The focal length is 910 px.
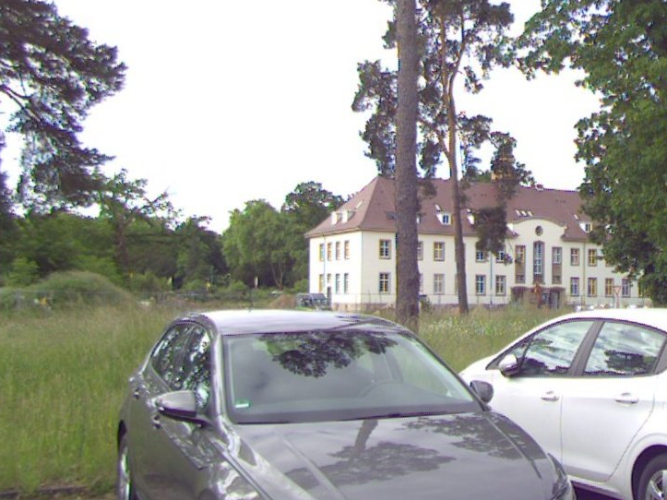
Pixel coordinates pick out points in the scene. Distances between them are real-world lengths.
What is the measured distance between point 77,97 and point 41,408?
41015 millimetres

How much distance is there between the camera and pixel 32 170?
45.7 m

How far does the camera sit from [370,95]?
176ft

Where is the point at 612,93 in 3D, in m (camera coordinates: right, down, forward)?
(12.80, -6.93, 40.46)

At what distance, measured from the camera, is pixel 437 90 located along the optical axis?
5608 cm

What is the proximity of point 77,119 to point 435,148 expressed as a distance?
2025 centimetres

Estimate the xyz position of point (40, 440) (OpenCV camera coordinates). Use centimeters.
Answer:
(-237, 151, 795)

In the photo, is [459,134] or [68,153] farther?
[459,134]

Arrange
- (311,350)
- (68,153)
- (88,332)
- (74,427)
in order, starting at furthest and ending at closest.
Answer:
(68,153), (88,332), (74,427), (311,350)

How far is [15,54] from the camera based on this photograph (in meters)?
43.1

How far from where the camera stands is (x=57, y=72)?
157ft

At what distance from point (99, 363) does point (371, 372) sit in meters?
5.84

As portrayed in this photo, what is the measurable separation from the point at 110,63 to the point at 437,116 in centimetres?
2001

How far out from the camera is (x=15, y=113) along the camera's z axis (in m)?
48.6

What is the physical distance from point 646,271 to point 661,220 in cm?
2497

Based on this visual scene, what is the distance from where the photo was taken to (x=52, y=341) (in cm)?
1333

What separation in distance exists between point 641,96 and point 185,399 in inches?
1396

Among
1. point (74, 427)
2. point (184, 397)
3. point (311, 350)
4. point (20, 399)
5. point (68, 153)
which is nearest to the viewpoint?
point (184, 397)

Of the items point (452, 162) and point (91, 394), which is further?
point (452, 162)

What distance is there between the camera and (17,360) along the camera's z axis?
12.2 metres

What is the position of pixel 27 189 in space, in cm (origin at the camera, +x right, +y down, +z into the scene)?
(-1458, -279, 4732)

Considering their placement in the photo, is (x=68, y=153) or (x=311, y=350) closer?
(x=311, y=350)

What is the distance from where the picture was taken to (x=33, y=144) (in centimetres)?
4814
